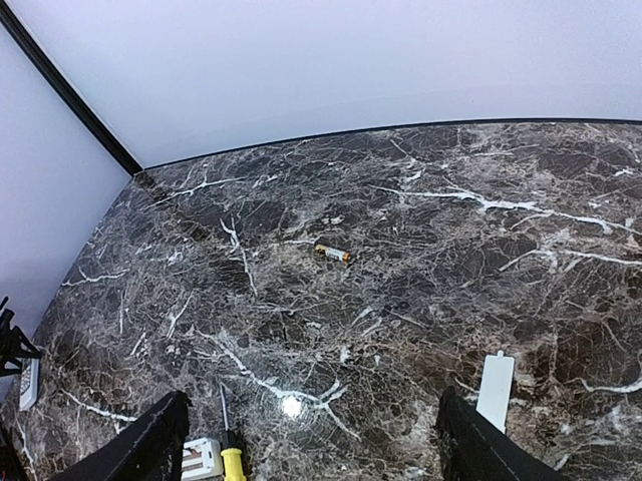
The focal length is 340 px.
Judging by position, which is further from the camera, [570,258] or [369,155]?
[369,155]

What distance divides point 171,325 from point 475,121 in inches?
19.02

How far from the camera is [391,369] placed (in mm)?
268

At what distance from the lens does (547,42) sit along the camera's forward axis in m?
0.297

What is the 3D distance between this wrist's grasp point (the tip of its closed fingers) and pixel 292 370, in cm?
22.3

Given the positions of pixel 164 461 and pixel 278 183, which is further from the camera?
pixel 278 183

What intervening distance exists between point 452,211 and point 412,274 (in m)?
0.084

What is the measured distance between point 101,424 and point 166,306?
0.631ft

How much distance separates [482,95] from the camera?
1.301 ft

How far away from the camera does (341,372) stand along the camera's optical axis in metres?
0.285

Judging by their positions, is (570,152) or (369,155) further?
(369,155)

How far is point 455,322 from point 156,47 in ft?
2.035

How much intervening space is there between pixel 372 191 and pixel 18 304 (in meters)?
0.800

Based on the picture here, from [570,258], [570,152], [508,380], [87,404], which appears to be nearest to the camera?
[508,380]

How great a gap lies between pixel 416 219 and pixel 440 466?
0.240 metres

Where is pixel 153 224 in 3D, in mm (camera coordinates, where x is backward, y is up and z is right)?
(-593, 30, -293)

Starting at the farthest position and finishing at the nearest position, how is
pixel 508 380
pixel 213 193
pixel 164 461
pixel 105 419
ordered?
pixel 213 193 > pixel 105 419 > pixel 508 380 > pixel 164 461

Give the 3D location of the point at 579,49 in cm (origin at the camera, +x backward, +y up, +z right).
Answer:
(-28.1, 23.1, 32.2)

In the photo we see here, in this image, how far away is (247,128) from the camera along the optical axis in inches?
23.88

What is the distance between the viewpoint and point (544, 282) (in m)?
0.250

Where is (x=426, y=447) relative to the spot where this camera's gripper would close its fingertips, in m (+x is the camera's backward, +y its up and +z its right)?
(-0.122, -0.103, 0.086)

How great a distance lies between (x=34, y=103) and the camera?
0.601 meters

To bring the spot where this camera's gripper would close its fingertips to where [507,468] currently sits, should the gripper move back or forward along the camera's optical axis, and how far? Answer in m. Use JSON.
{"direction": "back", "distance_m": 0.040}

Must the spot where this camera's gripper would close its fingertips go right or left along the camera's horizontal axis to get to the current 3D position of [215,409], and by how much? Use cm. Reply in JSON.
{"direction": "left", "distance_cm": 9.8}

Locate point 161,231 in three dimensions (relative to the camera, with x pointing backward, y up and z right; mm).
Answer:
(-564, 16, -264)

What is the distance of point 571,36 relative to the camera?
275 millimetres

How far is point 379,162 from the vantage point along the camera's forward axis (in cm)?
43.2
